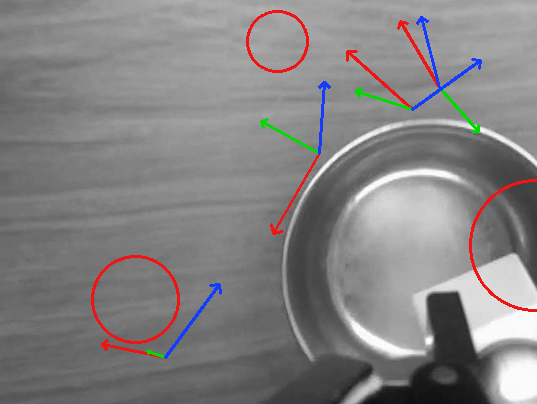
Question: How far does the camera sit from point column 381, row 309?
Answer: 332 mm

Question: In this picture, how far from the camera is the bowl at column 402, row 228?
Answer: 328 mm

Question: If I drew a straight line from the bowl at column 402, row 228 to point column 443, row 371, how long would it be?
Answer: 209 mm

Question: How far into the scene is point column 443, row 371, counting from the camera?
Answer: 122 mm

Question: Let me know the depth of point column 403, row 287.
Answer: 332 mm

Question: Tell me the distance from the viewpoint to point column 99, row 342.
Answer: 353 mm

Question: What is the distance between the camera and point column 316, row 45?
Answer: 343 mm

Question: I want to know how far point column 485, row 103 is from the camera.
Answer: 333 mm

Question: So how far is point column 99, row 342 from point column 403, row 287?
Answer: 140 mm

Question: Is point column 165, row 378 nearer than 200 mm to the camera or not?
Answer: No

